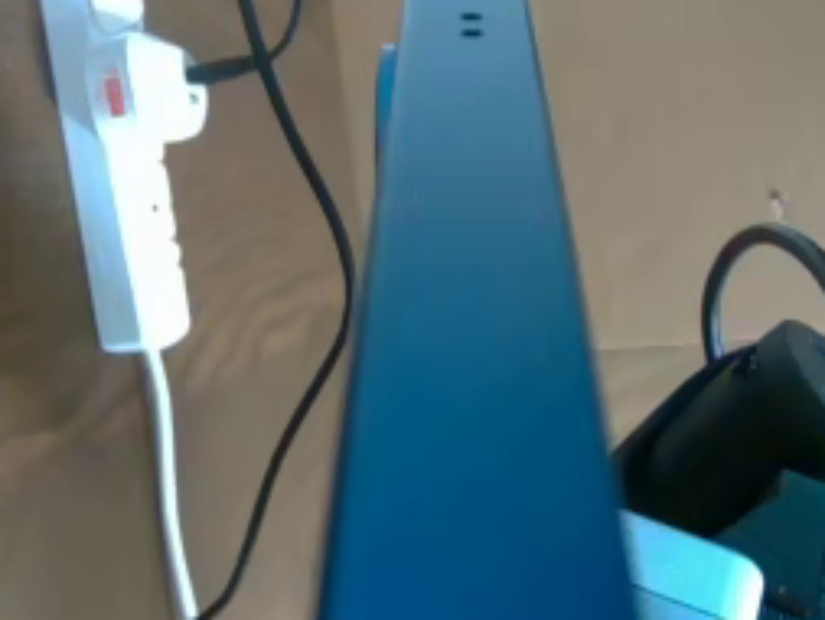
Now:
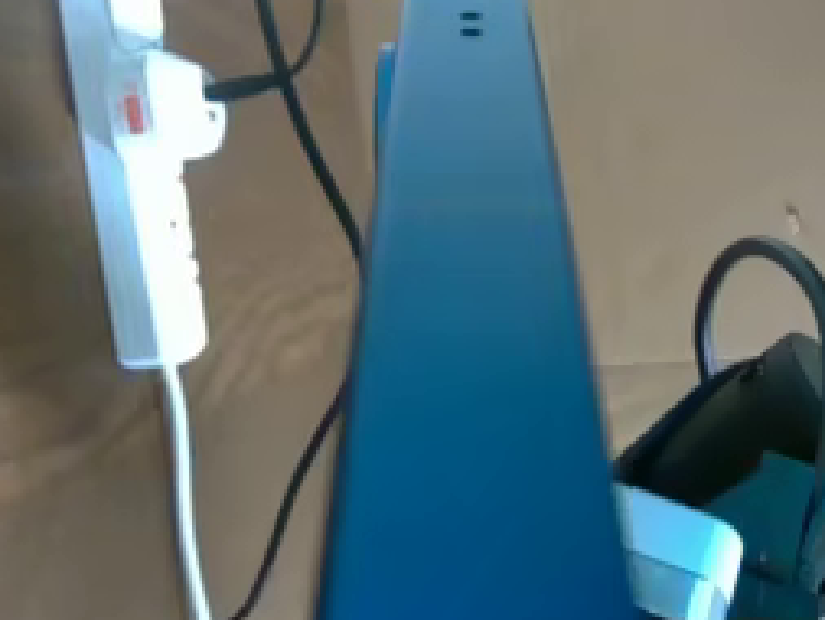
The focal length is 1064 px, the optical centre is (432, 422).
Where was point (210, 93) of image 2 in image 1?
[191, 75]
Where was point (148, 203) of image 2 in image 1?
[129, 187]
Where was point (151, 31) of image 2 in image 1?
[131, 12]
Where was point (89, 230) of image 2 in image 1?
[70, 214]
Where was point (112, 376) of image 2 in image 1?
[94, 360]
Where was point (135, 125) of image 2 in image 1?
[115, 108]
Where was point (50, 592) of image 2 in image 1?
[33, 577]
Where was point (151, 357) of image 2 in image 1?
[133, 341]
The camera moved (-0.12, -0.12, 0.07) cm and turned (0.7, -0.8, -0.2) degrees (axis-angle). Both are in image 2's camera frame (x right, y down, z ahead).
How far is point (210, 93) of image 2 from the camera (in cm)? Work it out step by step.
Same point in image 1: (191, 75)
Lens distortion: small
With the camera's turn undone = (191, 75) rotated by (-0.7, 0.8, 0.2) degrees = (209, 90)
Shift in y = 90 − 93 = -3 px, too small to triangulate
Depth ≈ 53.0 cm
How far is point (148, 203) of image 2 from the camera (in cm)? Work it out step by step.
Same point in image 1: (129, 187)
Lens distortion: small
With the camera's turn undone = (129, 187) rotated by (-0.7, 0.8, 0.2) degrees = (147, 200)
Shift in y = 200 − 203 = -3 px, too small to triangulate
Depth ≈ 52.8 cm
